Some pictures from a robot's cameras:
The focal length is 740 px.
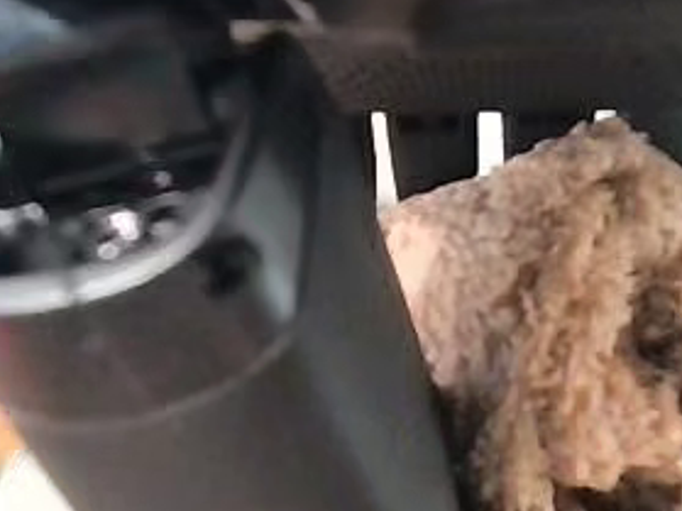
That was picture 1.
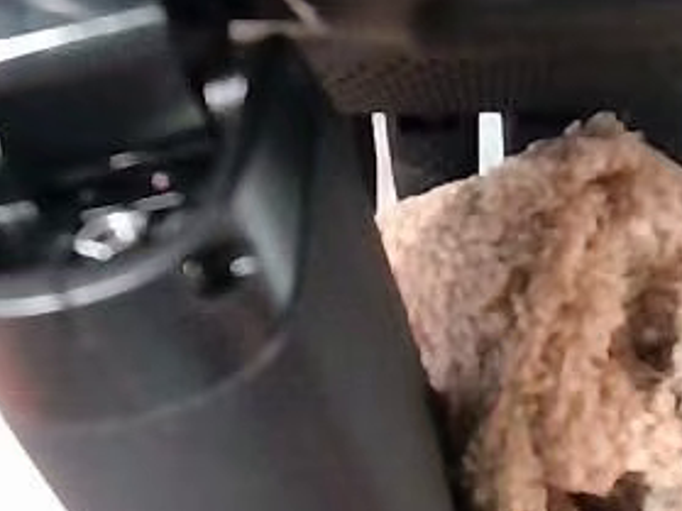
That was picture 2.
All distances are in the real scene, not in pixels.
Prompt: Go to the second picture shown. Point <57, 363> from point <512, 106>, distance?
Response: 2 inches

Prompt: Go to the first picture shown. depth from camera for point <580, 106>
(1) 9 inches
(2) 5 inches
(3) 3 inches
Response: (3)

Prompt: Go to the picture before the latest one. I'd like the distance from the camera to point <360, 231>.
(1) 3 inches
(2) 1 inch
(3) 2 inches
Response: (1)

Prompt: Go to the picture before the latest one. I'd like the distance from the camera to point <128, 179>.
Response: 3 inches

